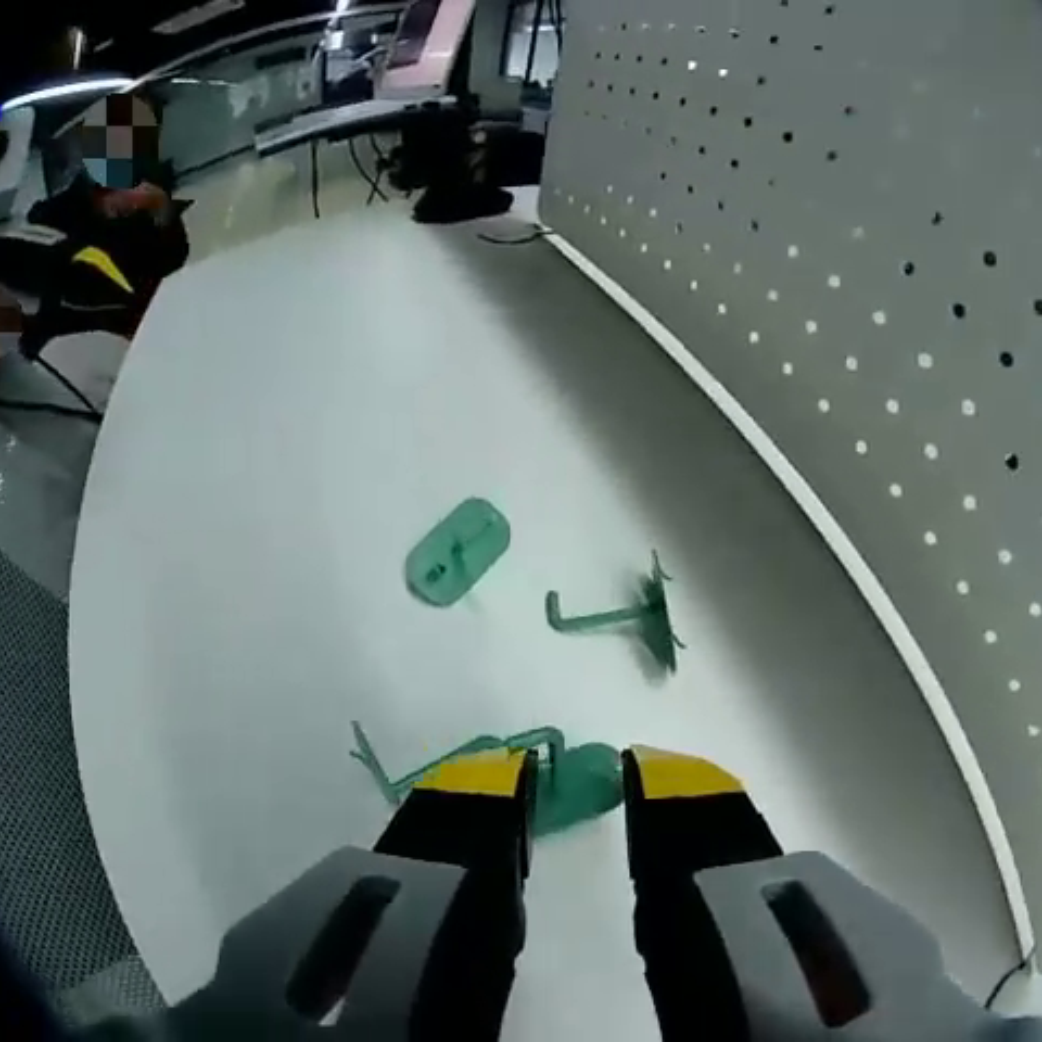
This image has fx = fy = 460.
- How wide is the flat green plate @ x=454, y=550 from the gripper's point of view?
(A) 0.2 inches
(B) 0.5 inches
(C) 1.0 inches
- (C) 1.0 inches
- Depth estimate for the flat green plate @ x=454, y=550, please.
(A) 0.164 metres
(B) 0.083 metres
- (A) 0.164 metres
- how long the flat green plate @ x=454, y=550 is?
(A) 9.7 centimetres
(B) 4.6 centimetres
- (B) 4.6 centimetres
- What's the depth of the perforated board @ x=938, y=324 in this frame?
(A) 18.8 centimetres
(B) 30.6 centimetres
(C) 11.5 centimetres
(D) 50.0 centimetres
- (C) 11.5 centimetres
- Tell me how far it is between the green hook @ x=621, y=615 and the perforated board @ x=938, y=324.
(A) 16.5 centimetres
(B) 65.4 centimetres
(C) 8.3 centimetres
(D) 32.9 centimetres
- (A) 16.5 centimetres
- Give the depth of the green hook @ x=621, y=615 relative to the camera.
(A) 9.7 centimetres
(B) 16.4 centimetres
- (B) 16.4 centimetres
